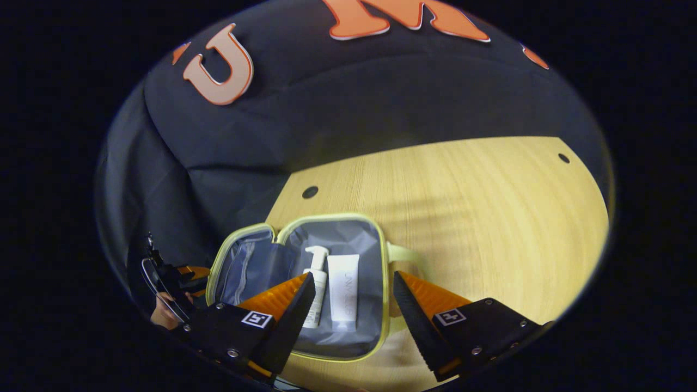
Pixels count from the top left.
The spot at pixel (446, 150) is how far from the camera (centimeters)? -> 43.2
distance from camera to the spot at pixel (267, 112) (centimeters)? -> 36.5
Depth of the spot at pixel (358, 177) from the viewer (centimeters)? -> 48.6
